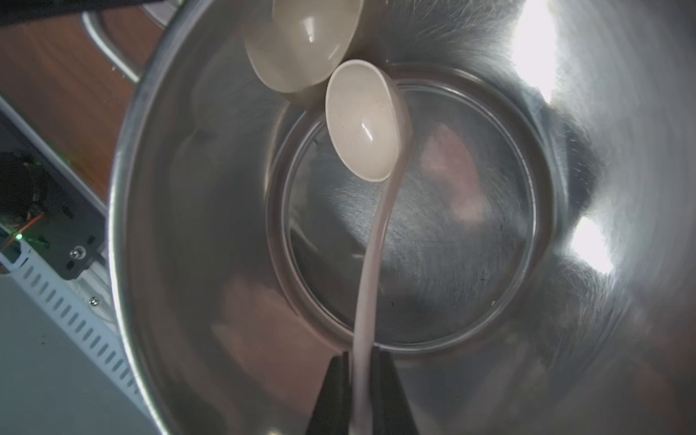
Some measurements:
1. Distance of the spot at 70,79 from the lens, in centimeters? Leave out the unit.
29.4
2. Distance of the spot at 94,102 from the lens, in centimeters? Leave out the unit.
29.4
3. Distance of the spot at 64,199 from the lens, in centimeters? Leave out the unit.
29.8
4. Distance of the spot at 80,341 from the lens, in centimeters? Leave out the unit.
31.9
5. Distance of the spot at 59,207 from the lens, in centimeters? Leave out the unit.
29.6
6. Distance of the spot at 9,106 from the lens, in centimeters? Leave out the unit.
30.3
